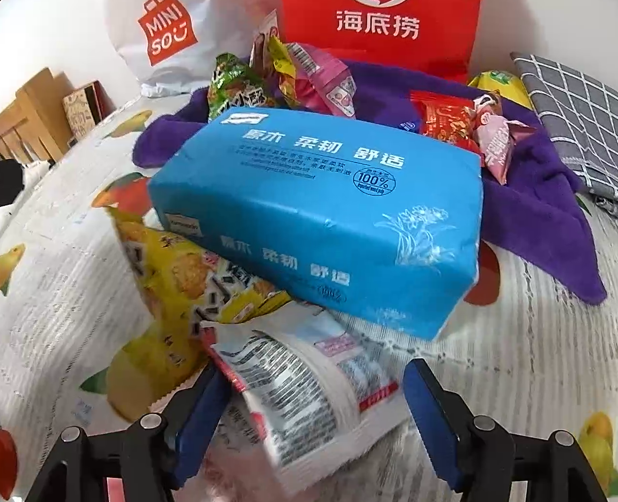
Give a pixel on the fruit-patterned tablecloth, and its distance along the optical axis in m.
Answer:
[530, 343], 0.124 m

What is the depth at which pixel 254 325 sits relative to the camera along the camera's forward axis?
123 mm

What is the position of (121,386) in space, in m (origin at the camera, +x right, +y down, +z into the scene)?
(-0.097, 0.066, 0.119)

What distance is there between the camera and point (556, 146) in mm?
206

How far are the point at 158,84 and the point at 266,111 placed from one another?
34.3 cm

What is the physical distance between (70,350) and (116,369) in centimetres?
4.3

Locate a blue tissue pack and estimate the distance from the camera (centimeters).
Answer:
[326, 217], 10.6 centimeters

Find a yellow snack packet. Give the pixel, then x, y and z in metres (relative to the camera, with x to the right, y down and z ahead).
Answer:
(182, 275), at (-0.050, 0.009, 0.109)

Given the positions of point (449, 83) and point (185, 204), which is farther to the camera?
point (449, 83)

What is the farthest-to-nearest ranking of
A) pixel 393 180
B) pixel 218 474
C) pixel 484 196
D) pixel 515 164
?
1. pixel 515 164
2. pixel 484 196
3. pixel 393 180
4. pixel 218 474

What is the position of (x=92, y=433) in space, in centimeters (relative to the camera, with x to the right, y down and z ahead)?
(-11.3, 8.8, 10.0)

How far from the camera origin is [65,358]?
0.13 m

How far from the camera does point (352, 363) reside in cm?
10.8

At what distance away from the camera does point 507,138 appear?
0.19 meters

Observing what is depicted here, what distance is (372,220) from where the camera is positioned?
0.339 feet

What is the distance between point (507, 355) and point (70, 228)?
333mm

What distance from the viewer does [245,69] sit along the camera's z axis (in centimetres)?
22.6

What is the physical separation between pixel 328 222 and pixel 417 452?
0.10m

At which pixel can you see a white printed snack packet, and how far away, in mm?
[308,392], 93 mm

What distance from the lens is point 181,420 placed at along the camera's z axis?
67mm

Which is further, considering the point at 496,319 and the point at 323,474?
the point at 496,319
